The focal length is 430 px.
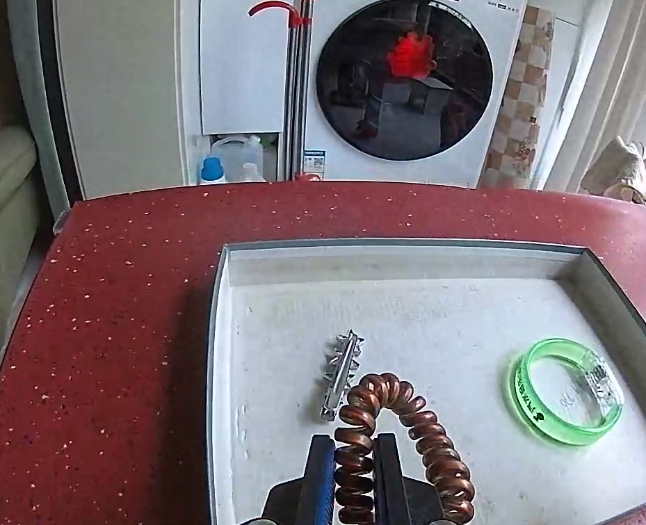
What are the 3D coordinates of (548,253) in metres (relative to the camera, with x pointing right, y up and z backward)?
(0.180, 0.013, -0.314)

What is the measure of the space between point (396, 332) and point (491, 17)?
1108mm

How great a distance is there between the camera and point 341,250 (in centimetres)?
29.1

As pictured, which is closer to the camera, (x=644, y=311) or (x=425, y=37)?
(x=644, y=311)

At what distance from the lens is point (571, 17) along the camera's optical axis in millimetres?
1119

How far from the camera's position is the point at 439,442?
0.11 m

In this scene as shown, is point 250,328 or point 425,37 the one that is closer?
point 250,328

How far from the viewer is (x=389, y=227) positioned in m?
0.37

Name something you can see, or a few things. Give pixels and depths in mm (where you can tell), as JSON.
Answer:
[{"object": "green bangle", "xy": [567, 393]}, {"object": "silver hair clip", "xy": [341, 373], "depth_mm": 232}, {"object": "grey tray", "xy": [593, 272], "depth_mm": 305}, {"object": "washing machine", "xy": [407, 69], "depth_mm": 1084}, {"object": "copper spiral hair tie", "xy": [407, 418]}]

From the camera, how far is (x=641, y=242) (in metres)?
0.41

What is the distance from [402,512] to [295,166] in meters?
1.12

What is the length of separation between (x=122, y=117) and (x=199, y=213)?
59.8 centimetres

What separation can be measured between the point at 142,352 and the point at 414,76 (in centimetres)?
108.4

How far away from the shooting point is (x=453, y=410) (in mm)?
222

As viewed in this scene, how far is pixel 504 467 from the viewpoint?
0.636ft

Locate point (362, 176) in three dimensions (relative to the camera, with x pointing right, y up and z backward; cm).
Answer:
(11.7, 26.4, -128.9)

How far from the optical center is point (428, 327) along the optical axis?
27.3cm

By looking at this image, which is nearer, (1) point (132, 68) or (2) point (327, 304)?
(2) point (327, 304)
